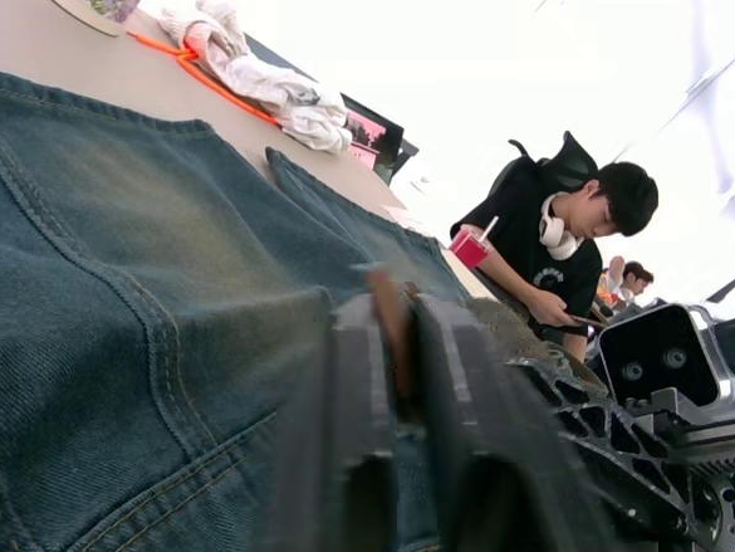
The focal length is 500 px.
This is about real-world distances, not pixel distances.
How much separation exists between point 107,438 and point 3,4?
0.352 m

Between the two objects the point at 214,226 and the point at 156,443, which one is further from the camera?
the point at 214,226

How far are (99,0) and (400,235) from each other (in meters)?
0.372

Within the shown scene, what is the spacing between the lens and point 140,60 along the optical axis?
1.429 feet

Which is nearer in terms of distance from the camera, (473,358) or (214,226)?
(473,358)

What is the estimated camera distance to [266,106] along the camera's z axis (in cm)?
58.6

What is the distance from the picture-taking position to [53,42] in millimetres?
345

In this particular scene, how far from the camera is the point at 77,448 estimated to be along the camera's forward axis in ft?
0.426

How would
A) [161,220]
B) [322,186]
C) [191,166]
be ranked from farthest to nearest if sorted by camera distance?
[322,186]
[191,166]
[161,220]

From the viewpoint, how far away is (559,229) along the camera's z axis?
1481 mm

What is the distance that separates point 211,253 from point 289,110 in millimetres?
376

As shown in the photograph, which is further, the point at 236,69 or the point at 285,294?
the point at 236,69

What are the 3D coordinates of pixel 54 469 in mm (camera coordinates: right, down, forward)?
(-79, 49, 122)

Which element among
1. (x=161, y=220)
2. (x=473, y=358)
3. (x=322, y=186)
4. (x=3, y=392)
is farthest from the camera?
(x=322, y=186)

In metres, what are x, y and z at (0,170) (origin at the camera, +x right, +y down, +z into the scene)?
(-0.155, -0.045, 0.204)

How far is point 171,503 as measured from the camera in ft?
0.451

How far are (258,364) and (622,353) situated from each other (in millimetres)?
158

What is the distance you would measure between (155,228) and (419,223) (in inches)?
21.62

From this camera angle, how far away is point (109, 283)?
190mm

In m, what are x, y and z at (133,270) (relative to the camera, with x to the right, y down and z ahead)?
(-0.099, -0.002, 0.207)

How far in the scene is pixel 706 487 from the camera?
0.152 m

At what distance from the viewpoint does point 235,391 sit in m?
0.189
